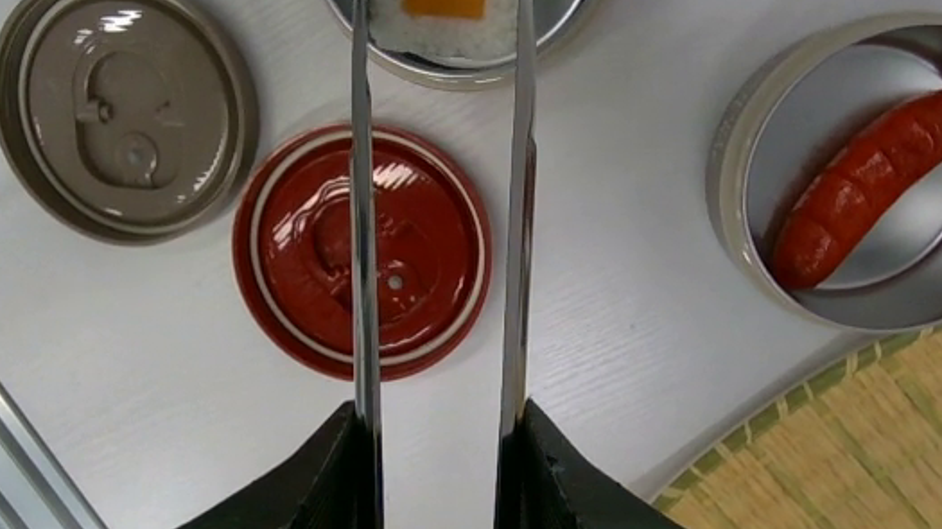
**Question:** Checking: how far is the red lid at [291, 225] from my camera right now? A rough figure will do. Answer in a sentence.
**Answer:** Relative to the camera, the red lid at [291, 225] sits at a depth of 318 mm.

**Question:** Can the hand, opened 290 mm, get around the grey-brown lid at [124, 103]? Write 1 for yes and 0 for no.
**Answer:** 1

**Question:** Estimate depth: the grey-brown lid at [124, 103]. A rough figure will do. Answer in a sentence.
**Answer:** The camera is separated from the grey-brown lid at [124, 103] by 313 mm.

